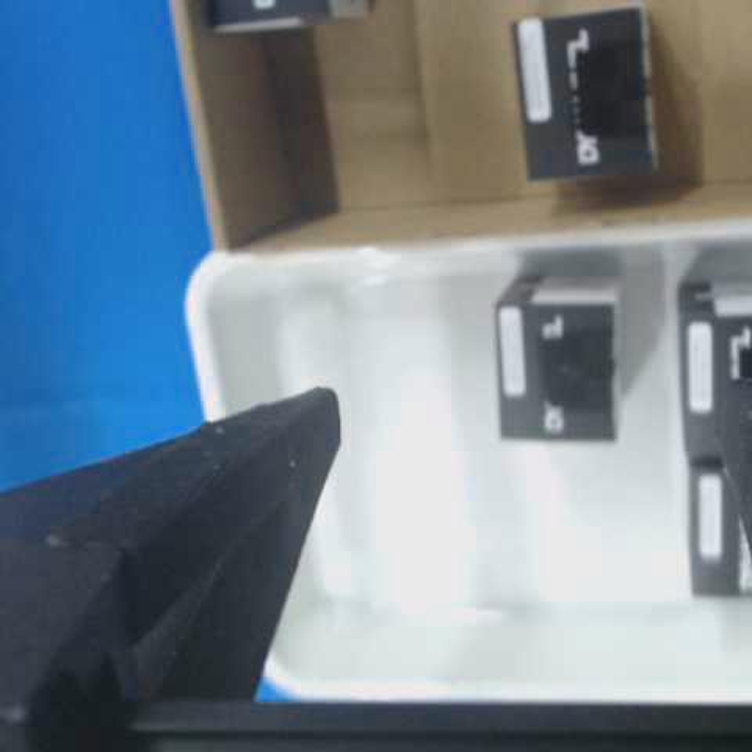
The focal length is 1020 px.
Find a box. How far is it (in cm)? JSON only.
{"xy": [586, 61], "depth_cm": 35.9}
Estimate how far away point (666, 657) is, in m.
0.480
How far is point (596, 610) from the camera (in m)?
0.493
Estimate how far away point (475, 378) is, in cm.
46.4
